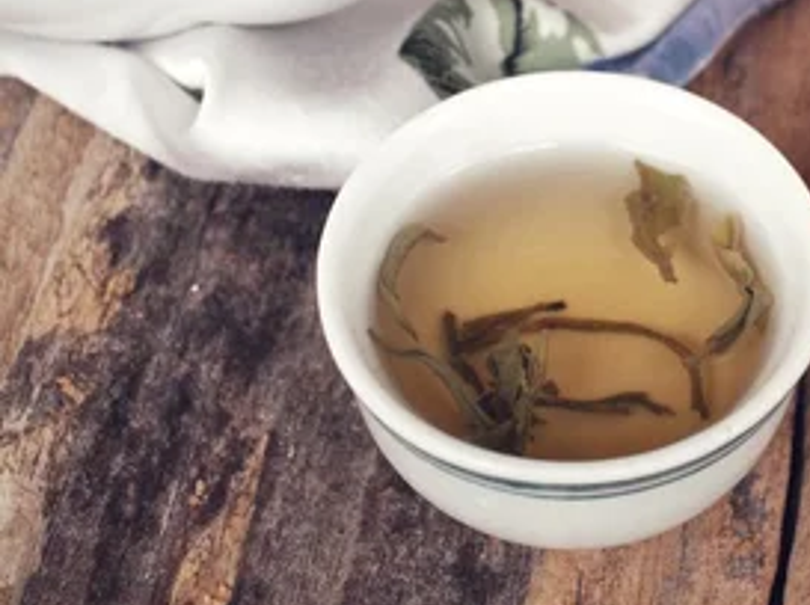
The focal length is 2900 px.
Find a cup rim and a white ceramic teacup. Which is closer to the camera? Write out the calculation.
Cup rim: at (568, 470), depth ≈ 40.2 cm
White ceramic teacup: at (574, 131), depth ≈ 45.7 cm
Compare the depths: 40.2 < 45.7
Answer: cup rim
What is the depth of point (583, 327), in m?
0.432
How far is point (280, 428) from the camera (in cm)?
45.4
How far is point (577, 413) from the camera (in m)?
0.423
